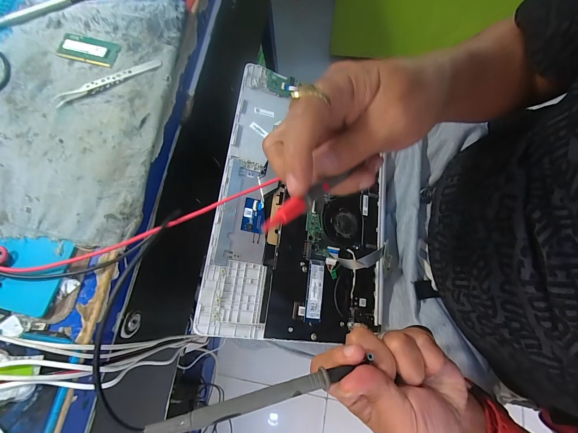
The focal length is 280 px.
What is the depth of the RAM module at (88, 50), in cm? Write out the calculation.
Opposite edges: (59, 43), (117, 56)
Physical span parallel to the image plane ≈ 6.5 cm
Span in pixels = √((117 − 59)² + (56 − 43)²) = 59 px
Depth = focal length × physical span / span in pixels = 280 × 6.5 / 59 = 30.8 cm
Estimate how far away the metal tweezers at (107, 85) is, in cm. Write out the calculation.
Opposite edges: (55, 100), (161, 61)
Physical span parallel to the image plane ≈ 12.1 cm
Span in pixels = √((161 − 55)² + (100 − 61)²) = 113 px
Depth = focal length × physical span / span in pixels = 280 × 12.1 / 113 = 30.0 cm
